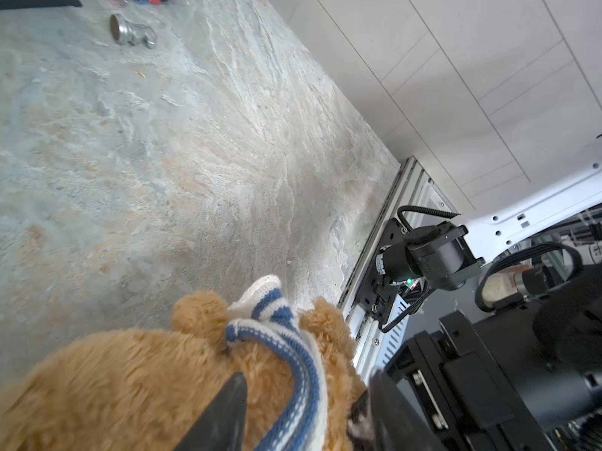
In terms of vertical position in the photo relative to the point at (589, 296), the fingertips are further down.
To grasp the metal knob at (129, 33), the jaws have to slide left.
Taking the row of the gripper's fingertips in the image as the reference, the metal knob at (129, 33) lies above it.
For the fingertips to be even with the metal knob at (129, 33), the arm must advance 0.338 m.
